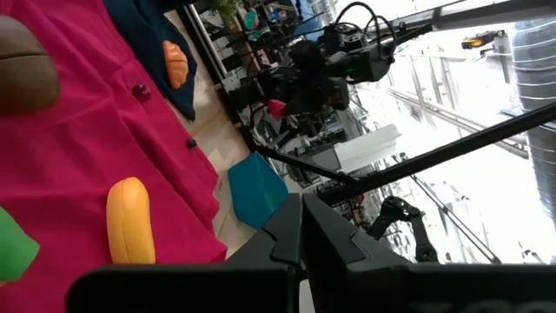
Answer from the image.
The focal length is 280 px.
Shift the hand to face the smooth brown egg-shaped toy fruit seen at (29, 83): how much over and up or down in m? Answer in JSON. Count left and up as positive.

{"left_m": 0.175, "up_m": 0.040}

To get my fingers lined up with the red cloth seen at (107, 138), which way and how far do I move sideways in m? Answer in JSON. Use signs: + is left.

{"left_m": 0.179}

If the end effector travels 0.17 m straight along where it's pointed, does it stop short of the smooth brown egg-shaped toy fruit seen at (29, 83)? Answer in JSON.

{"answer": false}

Could you estimate how far the red cloth seen at (107, 138) is from the camera in m? Answer in JSON.

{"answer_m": 0.273}

